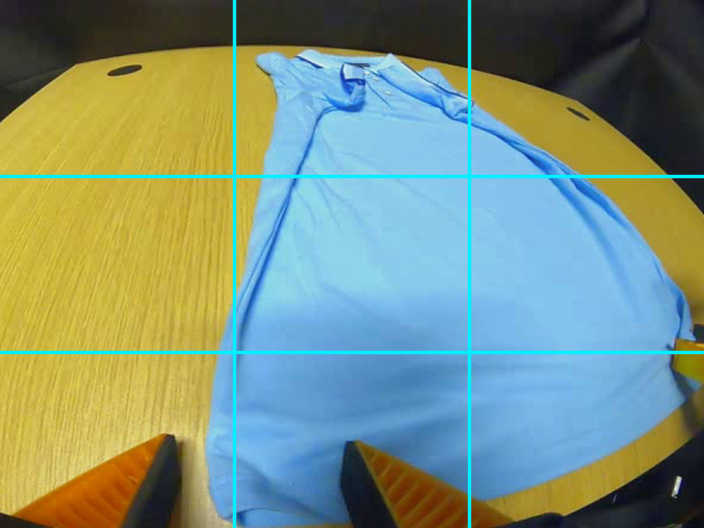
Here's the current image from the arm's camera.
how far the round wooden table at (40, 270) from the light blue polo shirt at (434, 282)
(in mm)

~219 mm

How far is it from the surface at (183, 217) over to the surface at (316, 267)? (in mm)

~87 mm

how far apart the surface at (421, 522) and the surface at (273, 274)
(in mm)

~143 mm

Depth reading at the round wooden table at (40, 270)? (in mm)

~160 mm

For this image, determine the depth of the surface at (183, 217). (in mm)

~207 mm

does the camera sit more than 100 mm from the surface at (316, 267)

Yes

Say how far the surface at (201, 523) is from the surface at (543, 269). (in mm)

~247 mm

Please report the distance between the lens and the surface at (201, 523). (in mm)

~101 mm

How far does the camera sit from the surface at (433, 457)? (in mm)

~136 mm

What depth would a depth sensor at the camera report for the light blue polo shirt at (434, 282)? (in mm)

~201 mm

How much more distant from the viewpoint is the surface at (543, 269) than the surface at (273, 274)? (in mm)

~47 mm

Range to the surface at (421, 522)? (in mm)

~80 mm

